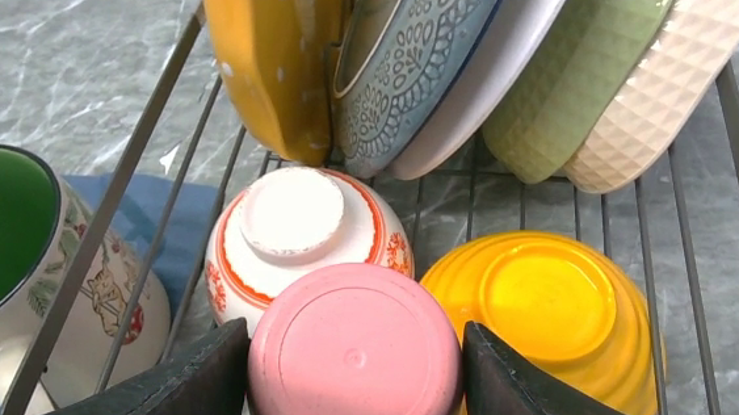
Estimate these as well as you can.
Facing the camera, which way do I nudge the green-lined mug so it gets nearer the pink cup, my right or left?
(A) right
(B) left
B
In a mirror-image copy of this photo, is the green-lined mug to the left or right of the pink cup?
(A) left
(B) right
B
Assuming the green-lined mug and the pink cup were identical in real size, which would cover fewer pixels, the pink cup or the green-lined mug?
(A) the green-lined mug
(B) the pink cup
A
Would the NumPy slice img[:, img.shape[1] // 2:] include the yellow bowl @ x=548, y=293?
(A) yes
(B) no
A
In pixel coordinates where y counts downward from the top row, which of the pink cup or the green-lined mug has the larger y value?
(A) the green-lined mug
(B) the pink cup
B
